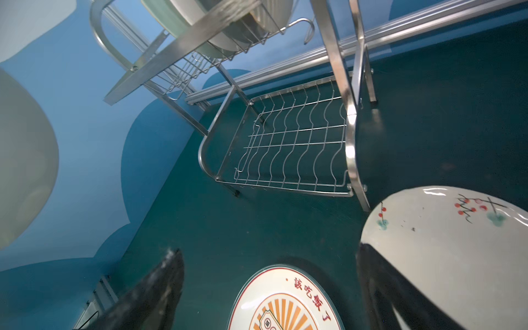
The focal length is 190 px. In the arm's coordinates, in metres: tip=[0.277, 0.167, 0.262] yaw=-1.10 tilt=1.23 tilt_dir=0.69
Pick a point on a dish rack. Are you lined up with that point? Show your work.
Dish rack: pixel (292, 147)
Spot straight below the gripper: (358, 302)
Offset right in the picture: about -0.064 m
Offset up in the picture: about 0.294 m
Picture right, in the arm's axes = (cos(yaw), sin(yaw)) = (cos(-1.10), sin(-1.10)) = (0.454, -0.891)
Picture up, in the arm's axes = (-sin(yaw), cos(yaw)) = (0.891, 0.454)
Move = offset right * picture right + offset up * picture up = -0.064 * (0.454, -0.891) + 0.294 * (0.891, 0.454) = (0.233, 0.191) m
Goal = tip + move = (0.277, 0.167) + (0.233, 0.191) = (0.510, 0.358) m
Length of the move = sqrt(0.233^2 + 0.191^2) = 0.301 m
Lined up (within 0.02 m)? 0.301 >= 0.02, so no
